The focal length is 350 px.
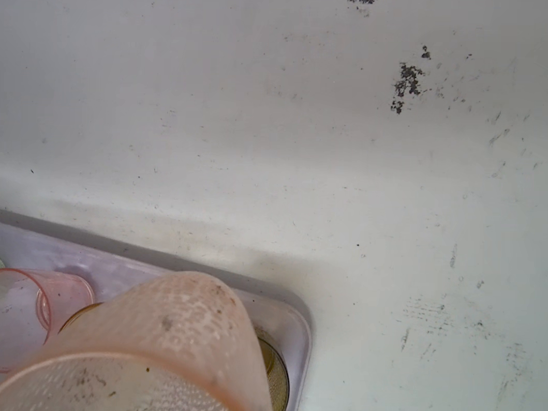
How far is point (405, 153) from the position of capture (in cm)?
34.1

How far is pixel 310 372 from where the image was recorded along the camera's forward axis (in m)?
0.319

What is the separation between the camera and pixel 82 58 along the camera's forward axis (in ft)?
1.190

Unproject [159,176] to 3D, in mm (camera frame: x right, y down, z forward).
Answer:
(-113, -26, 346)

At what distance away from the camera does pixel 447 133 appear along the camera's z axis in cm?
34.2

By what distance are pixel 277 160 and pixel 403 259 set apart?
0.148 meters

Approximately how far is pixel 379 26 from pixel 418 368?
1.015ft

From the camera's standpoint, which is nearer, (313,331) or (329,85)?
(313,331)

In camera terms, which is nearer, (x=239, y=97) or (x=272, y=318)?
(x=272, y=318)

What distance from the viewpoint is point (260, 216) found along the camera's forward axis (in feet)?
1.109

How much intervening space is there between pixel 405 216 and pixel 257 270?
14.8 centimetres

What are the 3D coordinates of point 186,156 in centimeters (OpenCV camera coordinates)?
(-8.7, -4.5, 34.7)

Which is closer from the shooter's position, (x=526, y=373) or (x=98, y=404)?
(x=98, y=404)

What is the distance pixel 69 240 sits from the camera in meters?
0.340

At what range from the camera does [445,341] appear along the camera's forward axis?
31.9cm

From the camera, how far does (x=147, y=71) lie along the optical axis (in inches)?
14.13

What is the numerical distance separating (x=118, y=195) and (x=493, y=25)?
398mm
